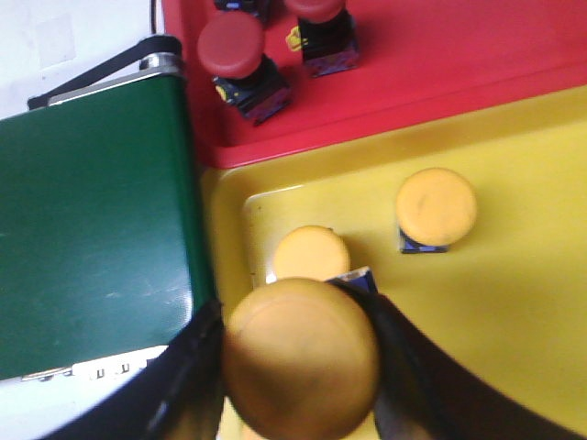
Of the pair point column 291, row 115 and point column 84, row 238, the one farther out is point column 291, row 115.
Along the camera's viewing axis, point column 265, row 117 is 31.2 centimeters out.
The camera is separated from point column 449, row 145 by 28.9 centimeters.
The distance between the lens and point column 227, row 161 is 28.4 centimeters.
